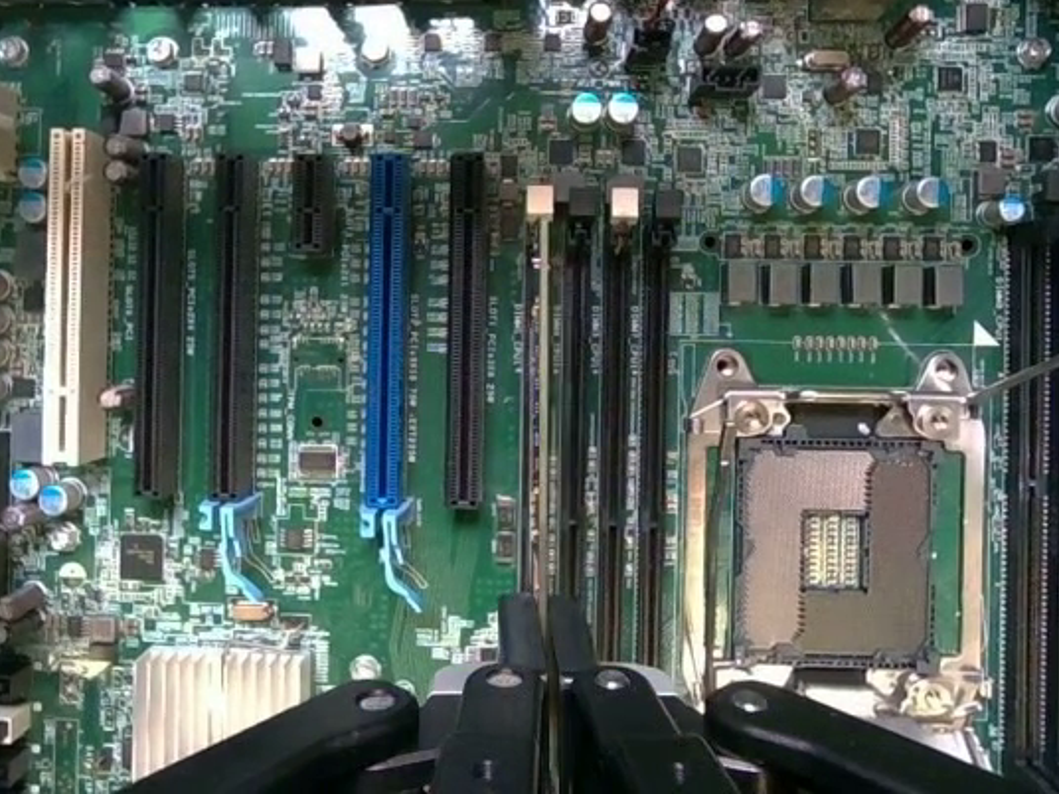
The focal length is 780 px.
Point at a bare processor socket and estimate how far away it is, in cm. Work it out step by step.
Pixel: (834, 548)
Opposite edges: (689, 543), (983, 546)
Apparent size = sqrt((983 - 689)**2 + (546 - 543)**2) = 294 px
True size ~ 7.6 cm
Depth = focal length * true size / apparent size = 780 * 7.6 / 294 = 20.2 cm
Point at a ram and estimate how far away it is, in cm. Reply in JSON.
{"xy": [536, 409], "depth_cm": 20.4}
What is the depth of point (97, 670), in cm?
21.0
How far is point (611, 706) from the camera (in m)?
0.097
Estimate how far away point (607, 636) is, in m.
0.201
